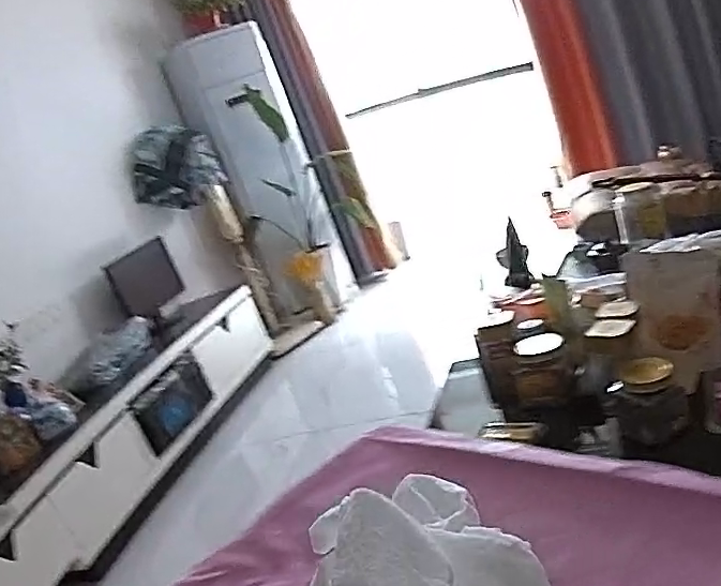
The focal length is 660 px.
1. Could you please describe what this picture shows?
It shows a tilted view of a bright living room with a low white cabinet, a tall potted plant, curtains, a table crowded with jars, and a crumpled white item in the foreground.
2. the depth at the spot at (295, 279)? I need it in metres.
3.49 m
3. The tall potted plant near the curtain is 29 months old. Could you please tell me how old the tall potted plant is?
The tall potted plant is 29 months old.
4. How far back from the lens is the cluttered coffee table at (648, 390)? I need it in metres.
0.86 m
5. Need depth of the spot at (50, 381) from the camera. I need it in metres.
2.30 m
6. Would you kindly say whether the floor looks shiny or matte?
It looks shiny.
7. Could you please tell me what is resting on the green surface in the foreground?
The surface is pink, not green.
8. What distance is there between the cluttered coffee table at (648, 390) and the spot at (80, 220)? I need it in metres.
2.48 m
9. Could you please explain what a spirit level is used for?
A spirit level is used to check whether a surface is perfectly horizontal or vertical.
